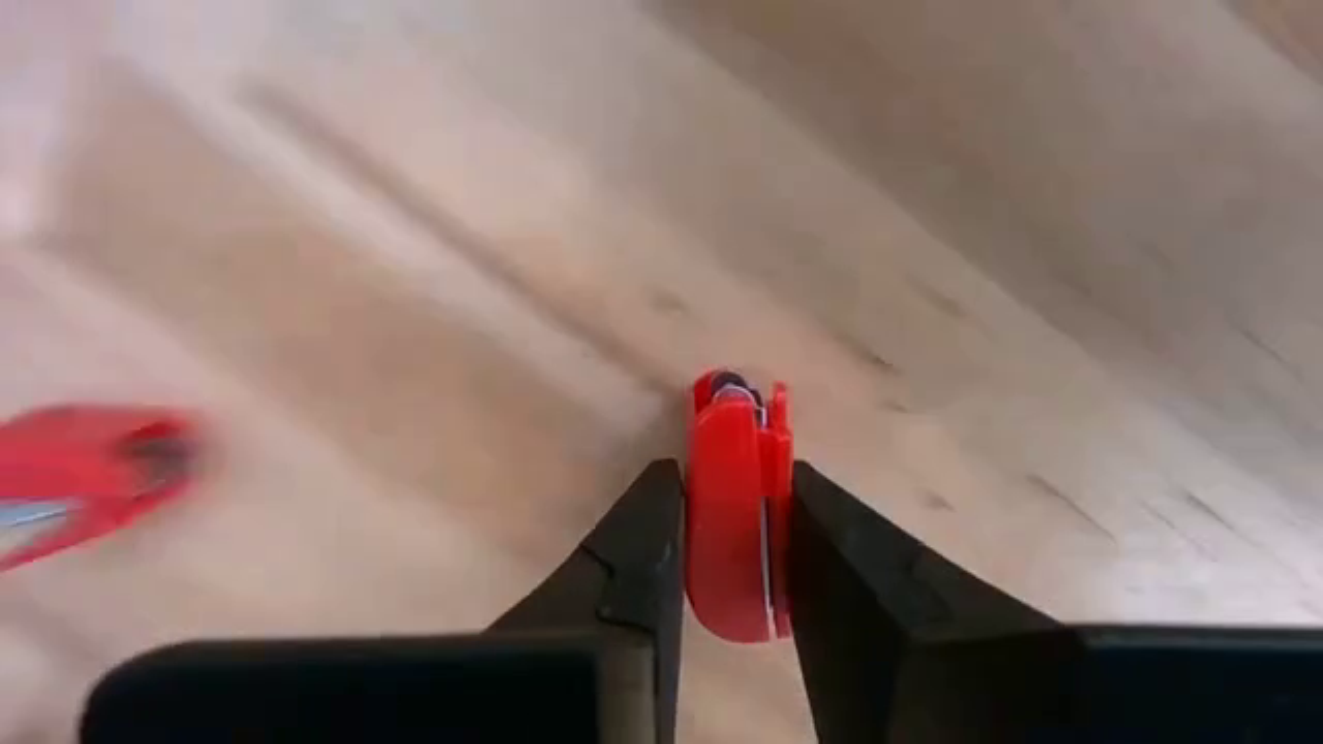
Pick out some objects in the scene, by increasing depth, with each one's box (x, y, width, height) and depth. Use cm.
1. red plastic object: [684, 370, 110, 273]; 9.3 cm
2. red plastic object: [0, 405, 196, 165]; 11.1 cm

